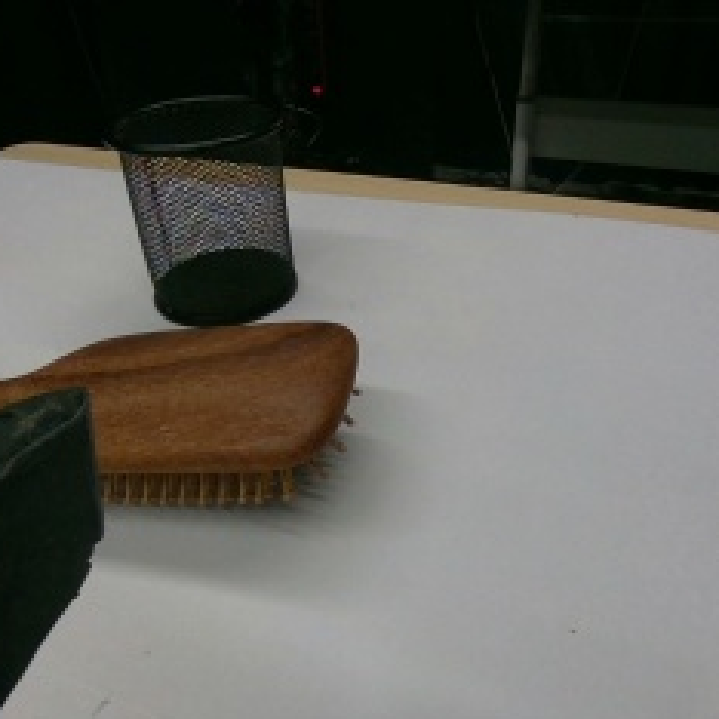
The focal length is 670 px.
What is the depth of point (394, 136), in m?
1.84
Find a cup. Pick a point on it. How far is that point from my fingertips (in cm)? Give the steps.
Where the fingertips would meet: at (411, 407), depth ≈ 11.2 cm
Cup: at (185, 173), depth ≈ 30.8 cm
Forward = object depth - fingertip depth = 30.8 - 11.2 = 19.6 cm
Right of the fingertips ≈ -8.8 cm
Down from the fingertips ≈ -9.6 cm
Total distance = sqrt(forward^2 + right^2 + down^2) = sqrt(19.6^2 + (-8.8)^2 + (-9.6)^2) = 23.5 cm
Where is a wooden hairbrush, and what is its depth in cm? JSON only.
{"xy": [222, 400], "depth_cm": 22.5}
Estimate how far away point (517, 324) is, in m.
0.34
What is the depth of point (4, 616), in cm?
6.6
